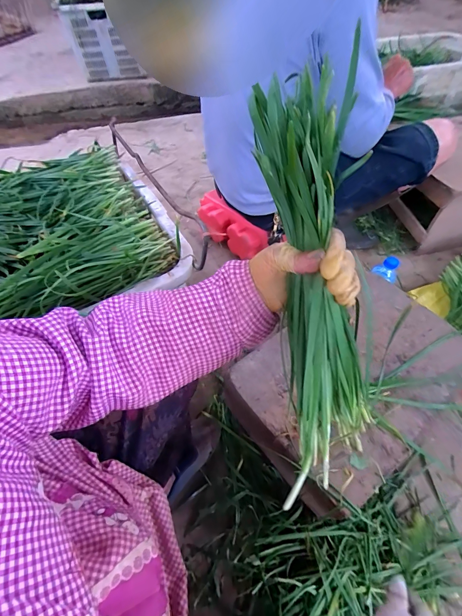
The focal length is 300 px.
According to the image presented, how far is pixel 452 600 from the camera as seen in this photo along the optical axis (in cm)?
53.0

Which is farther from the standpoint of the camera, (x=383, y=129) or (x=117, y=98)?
(x=117, y=98)

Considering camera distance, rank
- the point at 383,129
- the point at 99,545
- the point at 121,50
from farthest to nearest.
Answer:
the point at 121,50 → the point at 383,129 → the point at 99,545

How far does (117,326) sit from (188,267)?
21.5 centimetres

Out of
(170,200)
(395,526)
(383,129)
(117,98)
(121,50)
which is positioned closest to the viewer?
(170,200)

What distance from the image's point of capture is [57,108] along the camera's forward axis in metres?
1.69

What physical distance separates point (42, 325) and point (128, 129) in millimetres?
1669

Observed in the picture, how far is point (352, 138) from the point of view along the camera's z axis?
0.67 m

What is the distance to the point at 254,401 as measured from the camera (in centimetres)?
53.5

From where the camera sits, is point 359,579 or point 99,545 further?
point 359,579

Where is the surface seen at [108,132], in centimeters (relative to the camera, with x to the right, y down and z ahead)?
(-64.8, -92.8, 156.9)

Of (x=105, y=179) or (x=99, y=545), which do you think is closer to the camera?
(x=99, y=545)

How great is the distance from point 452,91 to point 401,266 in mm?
856

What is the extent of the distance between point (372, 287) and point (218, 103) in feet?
1.86

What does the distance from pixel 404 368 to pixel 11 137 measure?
2143 mm

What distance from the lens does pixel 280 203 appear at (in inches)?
11.07

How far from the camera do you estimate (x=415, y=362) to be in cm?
57.7

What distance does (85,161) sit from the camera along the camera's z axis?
0.63 meters

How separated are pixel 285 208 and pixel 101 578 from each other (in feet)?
1.21

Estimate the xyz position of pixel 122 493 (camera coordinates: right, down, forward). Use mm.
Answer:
(-128, 219, 353)

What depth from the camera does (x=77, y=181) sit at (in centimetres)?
57.8

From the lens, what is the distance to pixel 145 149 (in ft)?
4.89

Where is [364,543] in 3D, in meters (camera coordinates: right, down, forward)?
(0.246, 0.433, 0.554)
